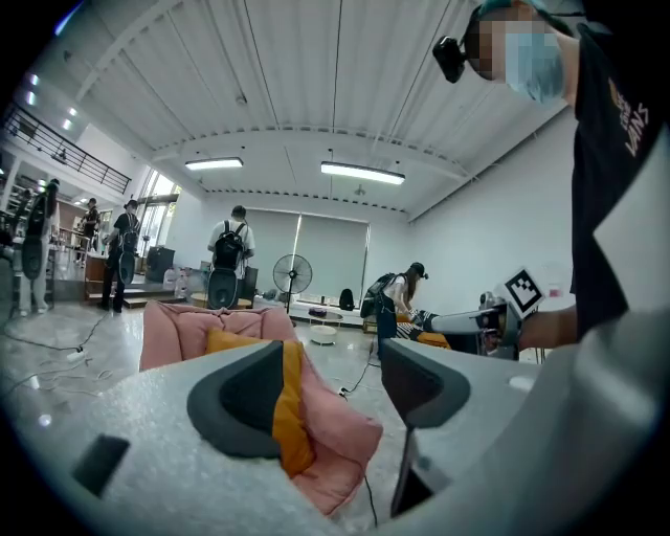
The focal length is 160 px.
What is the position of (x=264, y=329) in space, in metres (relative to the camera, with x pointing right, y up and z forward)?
(-0.351, -0.322, 0.709)

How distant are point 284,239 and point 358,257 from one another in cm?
191.4

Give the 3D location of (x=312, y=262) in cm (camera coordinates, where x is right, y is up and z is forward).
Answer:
(-56.7, 4.6, 383.8)

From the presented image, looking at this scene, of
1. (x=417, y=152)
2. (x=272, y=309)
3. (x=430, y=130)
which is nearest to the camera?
(x=272, y=309)

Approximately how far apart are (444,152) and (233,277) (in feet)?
10.447

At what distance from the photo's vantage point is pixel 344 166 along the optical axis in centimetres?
193.2

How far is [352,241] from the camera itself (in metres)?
3.918

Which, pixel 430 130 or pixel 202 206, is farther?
pixel 202 206

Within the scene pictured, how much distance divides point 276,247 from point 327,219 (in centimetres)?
145.3

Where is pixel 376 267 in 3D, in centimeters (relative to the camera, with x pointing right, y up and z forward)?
(100.8, -8.3, 383.6)

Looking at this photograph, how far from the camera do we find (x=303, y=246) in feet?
12.634

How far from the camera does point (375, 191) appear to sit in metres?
3.076

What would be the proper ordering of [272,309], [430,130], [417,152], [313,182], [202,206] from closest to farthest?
1. [272,309]
2. [430,130]
3. [417,152]
4. [313,182]
5. [202,206]

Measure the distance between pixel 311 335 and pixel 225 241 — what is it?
6.158 ft

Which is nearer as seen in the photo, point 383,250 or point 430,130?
point 430,130

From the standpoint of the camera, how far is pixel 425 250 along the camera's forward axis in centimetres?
320.3

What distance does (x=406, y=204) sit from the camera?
11.163ft

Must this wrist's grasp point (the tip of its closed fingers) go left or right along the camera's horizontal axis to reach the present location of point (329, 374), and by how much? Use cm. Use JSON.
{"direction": "left", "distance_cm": 7.9}

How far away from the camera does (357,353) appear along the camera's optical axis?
2.211 m

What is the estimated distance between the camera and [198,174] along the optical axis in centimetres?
267.1

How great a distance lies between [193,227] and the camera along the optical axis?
3504 millimetres

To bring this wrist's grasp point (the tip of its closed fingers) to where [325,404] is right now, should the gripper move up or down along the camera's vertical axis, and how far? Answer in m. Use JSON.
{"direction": "down", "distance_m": 0.440}

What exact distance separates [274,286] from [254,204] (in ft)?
7.110

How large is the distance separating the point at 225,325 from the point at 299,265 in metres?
2.620

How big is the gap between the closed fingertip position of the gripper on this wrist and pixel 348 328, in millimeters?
3671

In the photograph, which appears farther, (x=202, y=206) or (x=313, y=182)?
(x=202, y=206)

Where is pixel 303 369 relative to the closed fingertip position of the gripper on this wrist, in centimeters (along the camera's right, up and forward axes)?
(-14.6, -39.3, 48.2)
